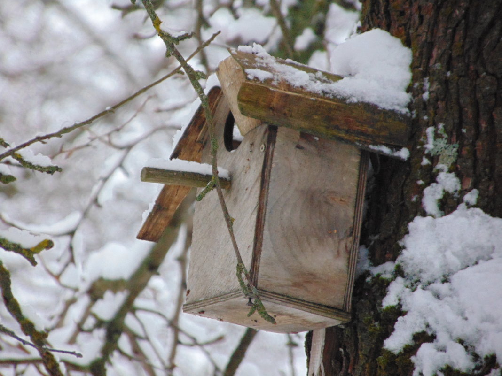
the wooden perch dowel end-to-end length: 9 cm
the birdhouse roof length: 23 cm
